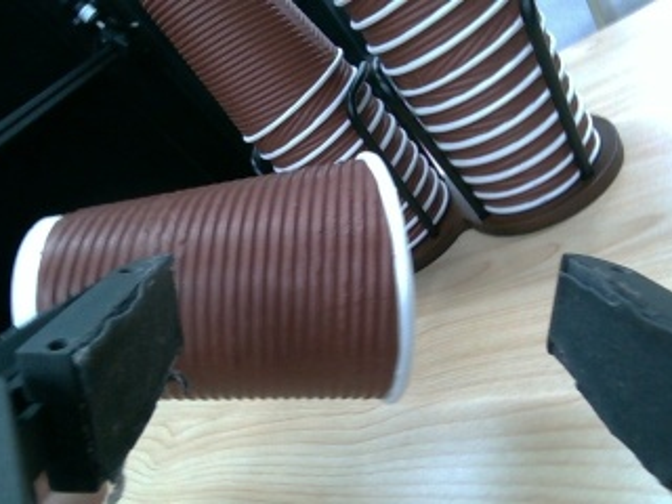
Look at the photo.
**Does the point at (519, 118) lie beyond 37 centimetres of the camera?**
No

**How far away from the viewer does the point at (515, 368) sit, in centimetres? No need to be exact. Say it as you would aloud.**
Twenty-three centimetres

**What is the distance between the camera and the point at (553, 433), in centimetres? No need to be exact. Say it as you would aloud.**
Twenty centimetres

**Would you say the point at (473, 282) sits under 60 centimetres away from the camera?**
Yes

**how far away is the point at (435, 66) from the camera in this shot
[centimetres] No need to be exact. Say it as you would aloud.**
Twenty-four centimetres

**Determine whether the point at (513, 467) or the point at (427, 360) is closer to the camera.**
The point at (513, 467)

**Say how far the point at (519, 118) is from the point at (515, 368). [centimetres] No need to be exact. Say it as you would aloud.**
Thirteen centimetres

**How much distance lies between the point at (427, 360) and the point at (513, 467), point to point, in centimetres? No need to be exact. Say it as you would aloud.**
Eight centimetres

